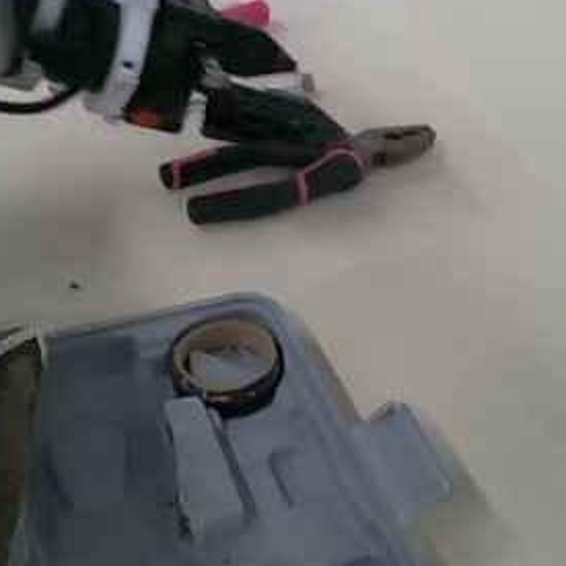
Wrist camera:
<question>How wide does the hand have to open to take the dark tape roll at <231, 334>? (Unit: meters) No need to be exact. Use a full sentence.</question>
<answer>From the image, the width of the dark tape roll at <231, 334> is estimated at 0.05 m.</answer>
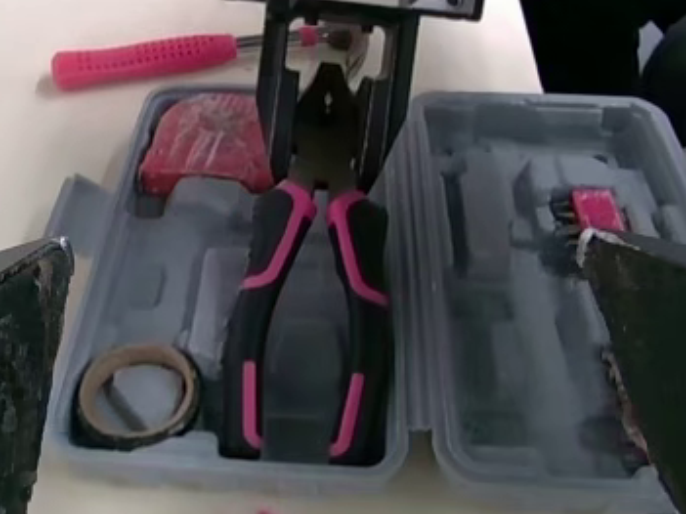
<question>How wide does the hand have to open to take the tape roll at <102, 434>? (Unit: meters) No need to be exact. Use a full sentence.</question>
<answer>From the image, the width of the tape roll at <102, 434> is estimated at 0.04 m.</answer>
